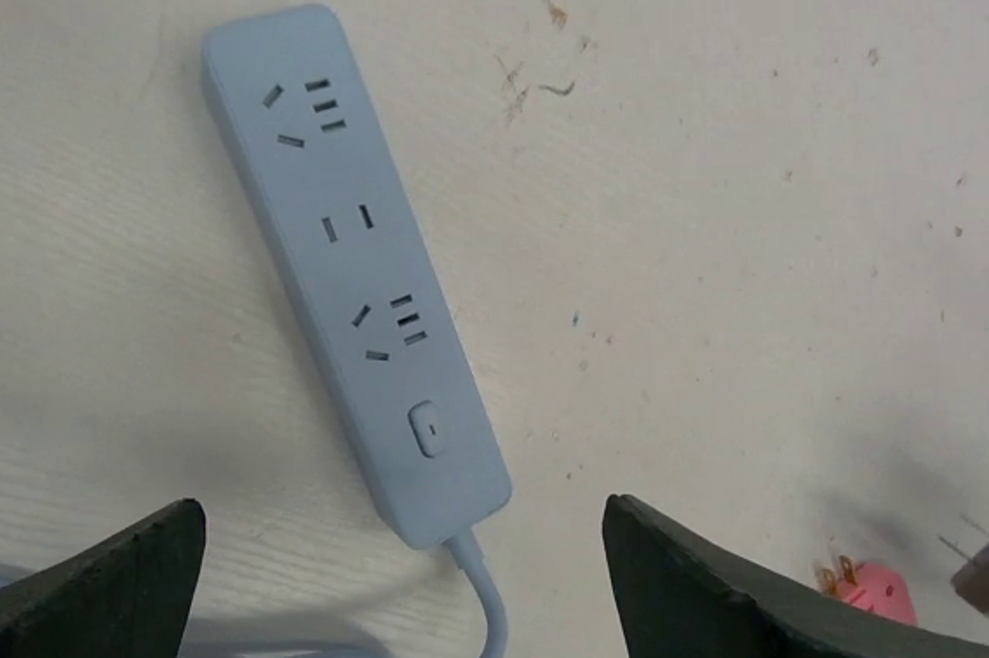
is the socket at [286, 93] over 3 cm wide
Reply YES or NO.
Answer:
YES
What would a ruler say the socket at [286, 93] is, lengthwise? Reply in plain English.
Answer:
around 17 cm
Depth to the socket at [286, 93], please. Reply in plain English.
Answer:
Approximately 20 cm.
